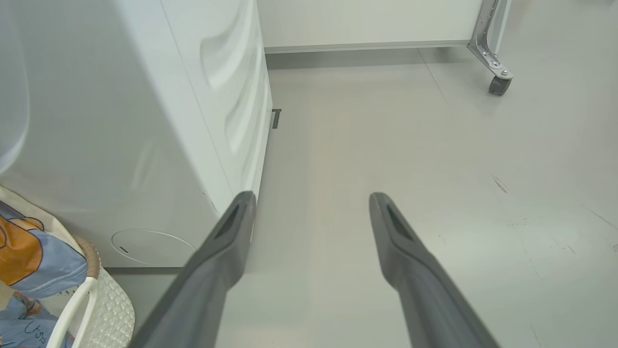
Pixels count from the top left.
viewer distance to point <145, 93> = 19.5 cm.
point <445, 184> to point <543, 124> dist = 30.7 cm.
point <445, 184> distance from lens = 51.5 cm.
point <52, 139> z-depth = 21.8 cm.
